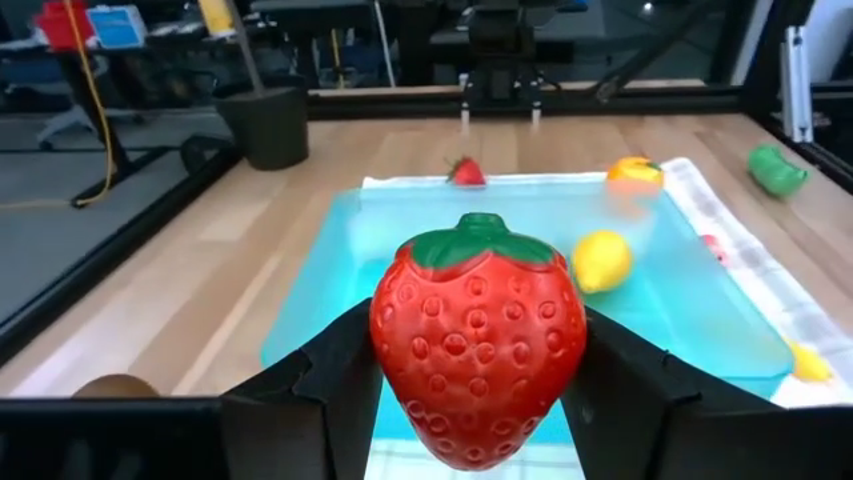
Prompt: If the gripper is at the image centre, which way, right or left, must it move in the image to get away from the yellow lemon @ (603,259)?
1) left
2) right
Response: 1

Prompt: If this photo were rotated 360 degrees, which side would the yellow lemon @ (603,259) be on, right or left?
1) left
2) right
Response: 2

